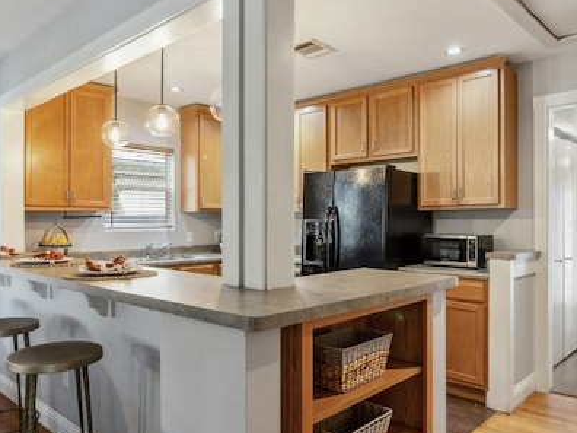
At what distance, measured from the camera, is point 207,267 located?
14.6 feet

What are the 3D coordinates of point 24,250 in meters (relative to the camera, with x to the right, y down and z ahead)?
(-2.08, 0.27, 3.70)

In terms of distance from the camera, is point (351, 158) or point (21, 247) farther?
point (351, 158)

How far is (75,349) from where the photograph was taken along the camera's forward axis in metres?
1.98

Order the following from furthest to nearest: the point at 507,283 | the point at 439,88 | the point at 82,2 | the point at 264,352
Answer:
the point at 439,88 → the point at 507,283 → the point at 82,2 → the point at 264,352

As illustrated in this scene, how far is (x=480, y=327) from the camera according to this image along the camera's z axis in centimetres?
336

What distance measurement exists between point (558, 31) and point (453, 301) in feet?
6.33

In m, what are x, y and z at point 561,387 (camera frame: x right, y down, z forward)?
(2.09, 1.31, 3.68)

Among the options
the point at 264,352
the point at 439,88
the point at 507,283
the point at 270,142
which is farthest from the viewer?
the point at 439,88

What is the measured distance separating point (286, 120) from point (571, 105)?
279cm

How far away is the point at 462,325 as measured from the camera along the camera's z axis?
11.3ft

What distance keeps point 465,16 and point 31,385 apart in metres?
2.97

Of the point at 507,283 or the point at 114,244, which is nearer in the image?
the point at 507,283

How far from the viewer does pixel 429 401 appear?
6.09 feet

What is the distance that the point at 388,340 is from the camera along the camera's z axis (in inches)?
69.4

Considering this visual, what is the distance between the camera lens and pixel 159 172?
5.09m

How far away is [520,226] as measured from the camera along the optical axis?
12.3ft

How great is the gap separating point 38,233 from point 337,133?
9.35ft

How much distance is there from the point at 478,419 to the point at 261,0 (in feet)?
9.31

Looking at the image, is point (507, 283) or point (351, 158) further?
point (351, 158)

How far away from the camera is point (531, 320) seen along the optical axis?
3613mm

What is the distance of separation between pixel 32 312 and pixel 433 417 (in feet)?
8.09

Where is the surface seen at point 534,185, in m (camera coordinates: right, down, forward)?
(1.84, -0.23, 3.65)
